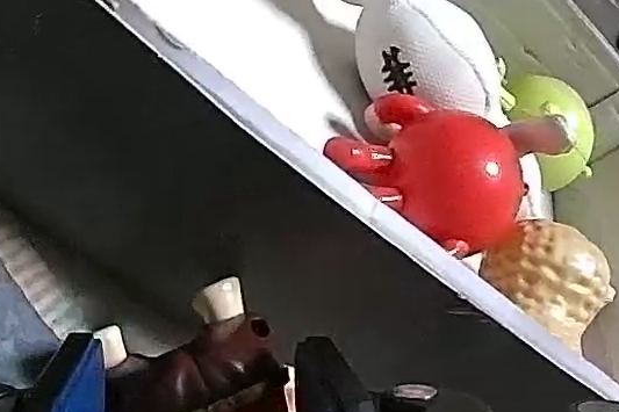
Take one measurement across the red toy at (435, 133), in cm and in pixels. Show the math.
True span ~ 5.5 cm
Endpoints: (384, 95), (522, 198)
Apparent span = sqrt((522 - 384)**2 + (198 - 95)**2) = 172 px
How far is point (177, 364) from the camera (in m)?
0.146
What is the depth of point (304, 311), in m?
0.182
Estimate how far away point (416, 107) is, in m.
0.268
